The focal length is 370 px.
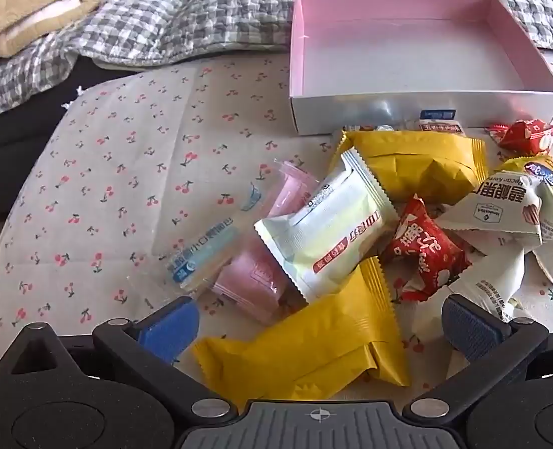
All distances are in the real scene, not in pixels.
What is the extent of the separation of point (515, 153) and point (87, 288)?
37.4cm

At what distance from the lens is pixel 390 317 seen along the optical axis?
0.195 metres

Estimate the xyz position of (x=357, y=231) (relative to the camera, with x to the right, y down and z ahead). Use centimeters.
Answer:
(5.1, 0.5, 23.0)

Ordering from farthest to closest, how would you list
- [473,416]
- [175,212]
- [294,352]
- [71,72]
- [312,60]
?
1. [71,72]
2. [312,60]
3. [175,212]
4. [294,352]
5. [473,416]

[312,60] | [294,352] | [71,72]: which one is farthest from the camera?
[71,72]

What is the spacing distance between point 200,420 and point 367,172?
0.200 metres

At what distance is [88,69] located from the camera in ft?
1.571

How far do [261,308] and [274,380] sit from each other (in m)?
0.057

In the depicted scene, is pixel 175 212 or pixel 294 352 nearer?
pixel 294 352

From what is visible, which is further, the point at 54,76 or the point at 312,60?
the point at 54,76

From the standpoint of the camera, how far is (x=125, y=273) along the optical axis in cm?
27.4

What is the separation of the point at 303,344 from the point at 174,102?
1.082 ft

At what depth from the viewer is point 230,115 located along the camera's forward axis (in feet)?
1.221

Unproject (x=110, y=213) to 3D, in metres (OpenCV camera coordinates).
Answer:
(-0.151, -0.008, 0.316)

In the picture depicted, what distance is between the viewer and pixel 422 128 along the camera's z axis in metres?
0.279

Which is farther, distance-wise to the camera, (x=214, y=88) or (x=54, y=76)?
(x=54, y=76)

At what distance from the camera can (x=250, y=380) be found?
179 mm

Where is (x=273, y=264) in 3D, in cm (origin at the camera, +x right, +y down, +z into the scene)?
(-0.2, 2.3, 22.0)

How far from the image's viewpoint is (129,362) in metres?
0.078

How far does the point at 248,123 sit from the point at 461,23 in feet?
0.985

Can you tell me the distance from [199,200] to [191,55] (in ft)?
0.795

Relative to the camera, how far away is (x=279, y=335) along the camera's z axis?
186 millimetres

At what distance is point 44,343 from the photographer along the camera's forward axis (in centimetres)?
8.0
